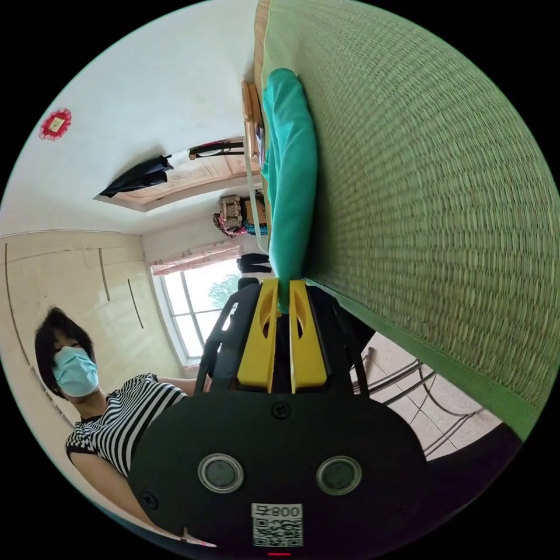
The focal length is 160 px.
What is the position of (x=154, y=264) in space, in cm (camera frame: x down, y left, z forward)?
(-42.5, 293.7, 306.6)

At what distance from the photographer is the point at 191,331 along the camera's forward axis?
3857mm

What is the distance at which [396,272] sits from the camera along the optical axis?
0.296 feet

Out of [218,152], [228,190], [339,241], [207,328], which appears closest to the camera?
[339,241]

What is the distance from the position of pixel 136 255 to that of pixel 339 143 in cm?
426.8

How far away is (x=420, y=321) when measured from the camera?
7.2 centimetres

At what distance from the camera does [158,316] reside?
3.35m

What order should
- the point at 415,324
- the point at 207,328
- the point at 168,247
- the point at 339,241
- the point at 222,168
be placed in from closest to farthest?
the point at 415,324 < the point at 339,241 < the point at 222,168 < the point at 168,247 < the point at 207,328

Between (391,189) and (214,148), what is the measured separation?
1627 mm

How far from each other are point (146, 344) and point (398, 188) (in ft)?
13.93

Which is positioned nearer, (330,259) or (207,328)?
(330,259)

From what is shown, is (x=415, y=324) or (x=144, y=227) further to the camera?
(x=144, y=227)

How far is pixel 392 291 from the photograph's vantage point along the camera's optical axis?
97mm

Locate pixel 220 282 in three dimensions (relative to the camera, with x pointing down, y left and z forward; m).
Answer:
(-0.024, 1.430, 3.597)

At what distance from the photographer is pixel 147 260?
3063mm

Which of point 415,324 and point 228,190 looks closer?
point 415,324

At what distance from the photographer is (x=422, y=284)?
0.230 ft

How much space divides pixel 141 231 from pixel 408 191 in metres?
4.21

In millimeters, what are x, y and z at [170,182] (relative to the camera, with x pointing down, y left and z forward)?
(-1259, 1416, 1540)

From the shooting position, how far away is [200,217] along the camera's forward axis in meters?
3.00

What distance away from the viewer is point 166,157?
1005 millimetres

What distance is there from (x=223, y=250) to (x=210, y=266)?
579 mm

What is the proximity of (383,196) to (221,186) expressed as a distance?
2.51 metres
